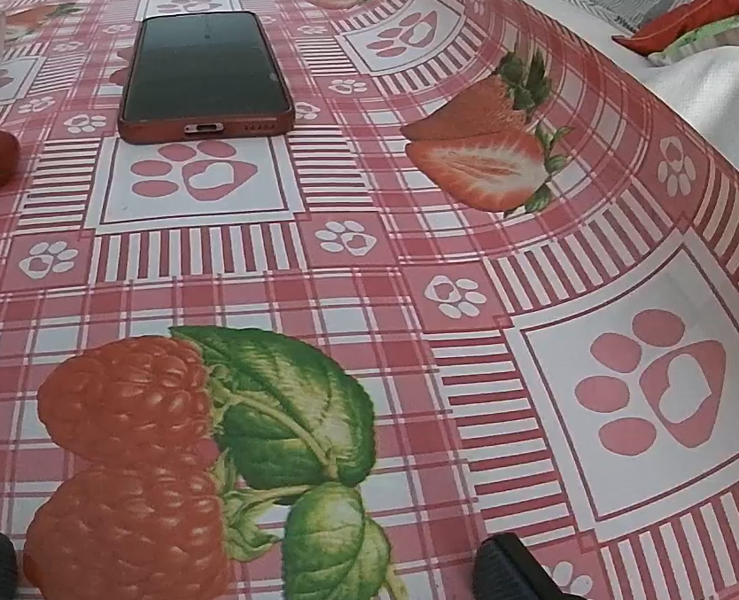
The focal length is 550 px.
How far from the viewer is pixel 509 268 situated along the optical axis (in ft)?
0.586

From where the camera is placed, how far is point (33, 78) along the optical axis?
0.806ft

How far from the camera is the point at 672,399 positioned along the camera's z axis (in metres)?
0.137

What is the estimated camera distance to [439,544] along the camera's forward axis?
0.114 m

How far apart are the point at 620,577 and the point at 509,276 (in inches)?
3.86

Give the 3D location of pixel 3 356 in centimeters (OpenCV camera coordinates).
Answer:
(-9.8, 1.3, 12.4)

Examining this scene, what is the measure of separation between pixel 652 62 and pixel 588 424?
2.857 feet

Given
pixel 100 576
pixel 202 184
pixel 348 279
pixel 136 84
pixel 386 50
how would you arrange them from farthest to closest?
1. pixel 386 50
2. pixel 136 84
3. pixel 202 184
4. pixel 348 279
5. pixel 100 576

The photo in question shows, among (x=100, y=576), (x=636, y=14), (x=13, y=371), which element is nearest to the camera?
(x=100, y=576)

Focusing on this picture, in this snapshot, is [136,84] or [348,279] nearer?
[348,279]

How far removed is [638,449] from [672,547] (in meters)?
0.028

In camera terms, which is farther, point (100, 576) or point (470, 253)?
point (470, 253)

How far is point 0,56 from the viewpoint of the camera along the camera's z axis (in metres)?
0.208

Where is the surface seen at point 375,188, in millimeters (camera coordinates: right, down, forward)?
(3, -42, 204)

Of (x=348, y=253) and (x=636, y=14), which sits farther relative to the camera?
(x=636, y=14)

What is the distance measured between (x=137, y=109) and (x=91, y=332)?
4.68 inches

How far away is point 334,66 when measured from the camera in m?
0.284

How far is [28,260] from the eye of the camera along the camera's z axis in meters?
0.151

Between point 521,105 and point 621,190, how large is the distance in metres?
0.068

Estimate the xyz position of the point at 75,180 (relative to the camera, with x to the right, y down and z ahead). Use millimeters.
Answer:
(-108, -49, 183)

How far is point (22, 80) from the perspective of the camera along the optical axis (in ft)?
0.800

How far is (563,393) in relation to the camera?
147mm

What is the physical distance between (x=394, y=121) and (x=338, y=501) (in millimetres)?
179
